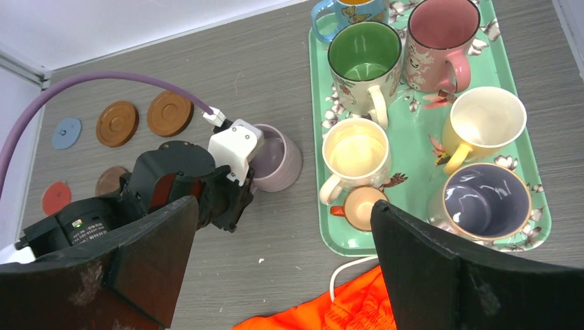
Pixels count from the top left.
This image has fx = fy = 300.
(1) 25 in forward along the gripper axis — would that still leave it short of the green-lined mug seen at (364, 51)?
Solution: no
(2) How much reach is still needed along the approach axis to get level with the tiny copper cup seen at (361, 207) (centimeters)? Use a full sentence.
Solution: Looking down the gripper's axis, the fingertips are behind the tiny copper cup seen at (361, 207) by 14.6 cm.
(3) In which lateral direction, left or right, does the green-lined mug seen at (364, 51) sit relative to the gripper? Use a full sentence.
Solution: Relative to my fingers, the green-lined mug seen at (364, 51) is on my right.
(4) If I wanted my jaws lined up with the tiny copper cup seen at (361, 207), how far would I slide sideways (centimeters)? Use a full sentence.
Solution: The arm's lateral step to align the jaws with the tiny copper cup seen at (361, 207) is 10.8 cm right.
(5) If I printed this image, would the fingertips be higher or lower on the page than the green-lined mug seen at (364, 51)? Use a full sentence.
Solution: In the image, the fingertips appear lower than the green-lined mug seen at (364, 51).
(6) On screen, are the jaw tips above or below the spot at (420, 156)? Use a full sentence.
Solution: In the camera image, the jaw tips are below the spot at (420, 156).
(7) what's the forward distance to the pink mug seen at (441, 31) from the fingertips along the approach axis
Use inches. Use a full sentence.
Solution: The approach depth from the fingertips to the pink mug seen at (441, 31) is about 13.5 in.
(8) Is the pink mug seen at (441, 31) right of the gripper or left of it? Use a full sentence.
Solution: Relative to the end effector, the pink mug seen at (441, 31) falls on the right.
